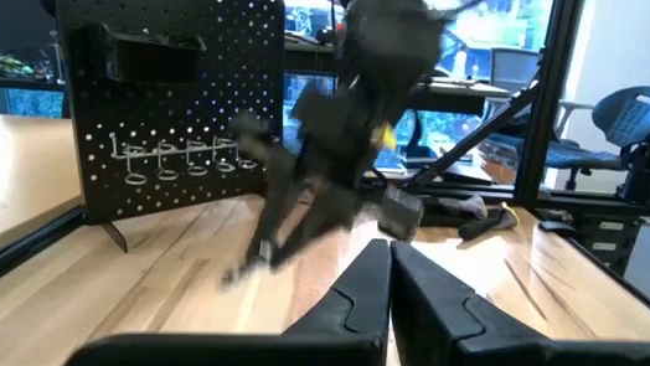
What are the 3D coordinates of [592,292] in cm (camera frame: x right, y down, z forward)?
(32.5, 13.3, 46.9)

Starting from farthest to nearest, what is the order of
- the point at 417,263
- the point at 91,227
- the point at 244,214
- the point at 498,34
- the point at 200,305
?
the point at 498,34
the point at 244,214
the point at 91,227
the point at 200,305
the point at 417,263

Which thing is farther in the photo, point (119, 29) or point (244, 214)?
point (244, 214)

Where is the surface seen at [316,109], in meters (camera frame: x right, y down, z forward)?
(-0.005, -0.052, 0.288)

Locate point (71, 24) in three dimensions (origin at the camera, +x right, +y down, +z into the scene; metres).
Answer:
(-0.280, -0.176, 0.454)

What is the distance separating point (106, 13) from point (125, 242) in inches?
10.96

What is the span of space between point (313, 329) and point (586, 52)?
3468mm

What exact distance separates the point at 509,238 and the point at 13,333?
2.010 feet

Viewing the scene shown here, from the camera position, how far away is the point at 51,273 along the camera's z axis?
1.469 ft

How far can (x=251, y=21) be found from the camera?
0.58 meters

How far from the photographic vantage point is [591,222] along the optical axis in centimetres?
75.4

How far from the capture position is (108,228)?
53.9 centimetres

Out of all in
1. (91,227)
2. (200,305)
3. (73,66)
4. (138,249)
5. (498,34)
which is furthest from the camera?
(498,34)

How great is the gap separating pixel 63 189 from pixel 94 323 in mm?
436

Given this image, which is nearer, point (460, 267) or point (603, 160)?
point (460, 267)

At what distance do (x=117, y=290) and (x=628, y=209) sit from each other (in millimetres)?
868

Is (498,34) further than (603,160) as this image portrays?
Yes

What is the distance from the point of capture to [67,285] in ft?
1.40

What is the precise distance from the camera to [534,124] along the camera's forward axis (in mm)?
715

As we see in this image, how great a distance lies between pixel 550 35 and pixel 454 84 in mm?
378

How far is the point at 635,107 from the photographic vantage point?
199.1 cm

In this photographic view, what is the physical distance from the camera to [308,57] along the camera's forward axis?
3.504 ft

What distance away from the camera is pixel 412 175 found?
2.645 feet
